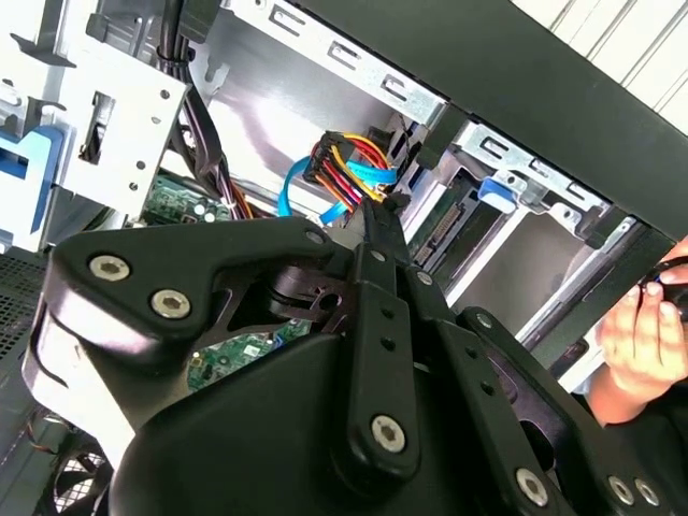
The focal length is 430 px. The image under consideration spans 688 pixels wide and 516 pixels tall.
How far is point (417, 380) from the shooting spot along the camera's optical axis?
9.1 cm

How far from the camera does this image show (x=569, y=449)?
0.298 feet

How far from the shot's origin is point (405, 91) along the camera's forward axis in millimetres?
155

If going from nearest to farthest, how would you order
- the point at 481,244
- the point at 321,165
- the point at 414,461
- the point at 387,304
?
the point at 414,461 → the point at 387,304 → the point at 321,165 → the point at 481,244

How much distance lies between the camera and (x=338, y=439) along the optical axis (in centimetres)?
6.4

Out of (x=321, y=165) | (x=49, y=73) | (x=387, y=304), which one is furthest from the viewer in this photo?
(x=321, y=165)

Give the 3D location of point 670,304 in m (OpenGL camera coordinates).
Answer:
(0.297, -0.045, -0.382)

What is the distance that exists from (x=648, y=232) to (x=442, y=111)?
114 millimetres

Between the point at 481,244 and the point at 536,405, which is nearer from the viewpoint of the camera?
the point at 536,405

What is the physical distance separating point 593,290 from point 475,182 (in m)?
0.078

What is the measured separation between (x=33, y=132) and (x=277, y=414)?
146 mm

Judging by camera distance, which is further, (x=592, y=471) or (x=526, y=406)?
(x=526, y=406)

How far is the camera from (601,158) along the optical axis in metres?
0.171

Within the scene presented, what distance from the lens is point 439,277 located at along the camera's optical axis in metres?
0.218

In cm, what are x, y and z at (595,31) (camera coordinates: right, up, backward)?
(18.5, 16.4, -30.9)

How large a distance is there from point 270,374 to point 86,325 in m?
0.030

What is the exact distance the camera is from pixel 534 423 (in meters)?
0.103

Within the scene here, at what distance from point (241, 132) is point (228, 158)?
0.023 meters

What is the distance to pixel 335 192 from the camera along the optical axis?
6.83 inches

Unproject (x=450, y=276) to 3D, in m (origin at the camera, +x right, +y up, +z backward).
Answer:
(0.056, -0.011, -0.218)

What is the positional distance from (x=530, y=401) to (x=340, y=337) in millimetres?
52

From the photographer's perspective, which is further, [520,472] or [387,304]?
[387,304]

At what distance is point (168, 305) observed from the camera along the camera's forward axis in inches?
2.77
